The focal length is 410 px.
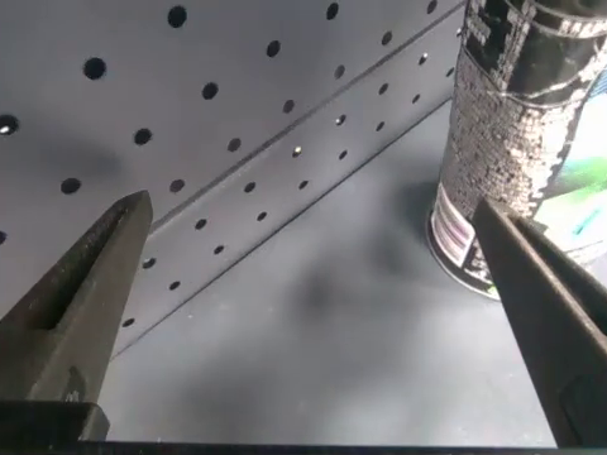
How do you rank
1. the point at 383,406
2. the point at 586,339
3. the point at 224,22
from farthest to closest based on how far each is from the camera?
the point at 383,406 > the point at 224,22 > the point at 586,339

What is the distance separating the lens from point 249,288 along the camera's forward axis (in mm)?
186

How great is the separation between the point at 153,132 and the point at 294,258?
92 mm

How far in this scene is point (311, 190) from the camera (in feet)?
0.65

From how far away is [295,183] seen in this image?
185 millimetres

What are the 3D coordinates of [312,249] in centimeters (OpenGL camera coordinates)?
(0.4, -1.0, -19.3)

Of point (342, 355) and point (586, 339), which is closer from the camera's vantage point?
point (586, 339)

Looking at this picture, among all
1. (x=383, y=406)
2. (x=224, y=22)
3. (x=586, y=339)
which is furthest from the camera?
(x=383, y=406)

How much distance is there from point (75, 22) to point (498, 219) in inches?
4.40

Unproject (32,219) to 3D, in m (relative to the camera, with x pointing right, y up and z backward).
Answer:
(-0.073, 0.002, -0.109)

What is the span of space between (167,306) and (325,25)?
0.12 m

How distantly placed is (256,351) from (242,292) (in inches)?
1.08

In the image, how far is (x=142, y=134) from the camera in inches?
4.62

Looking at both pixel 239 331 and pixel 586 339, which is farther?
pixel 239 331

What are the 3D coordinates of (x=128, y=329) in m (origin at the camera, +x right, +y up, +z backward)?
(-0.072, -0.042, -0.168)

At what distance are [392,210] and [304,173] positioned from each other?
4.7 centimetres

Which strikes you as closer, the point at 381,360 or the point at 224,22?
the point at 224,22

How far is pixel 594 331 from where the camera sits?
81 millimetres

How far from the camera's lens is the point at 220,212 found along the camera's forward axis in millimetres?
163

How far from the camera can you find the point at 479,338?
0.17 meters

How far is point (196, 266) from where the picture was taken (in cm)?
17.2

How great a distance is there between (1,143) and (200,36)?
0.182ft

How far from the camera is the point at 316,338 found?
17.2 cm
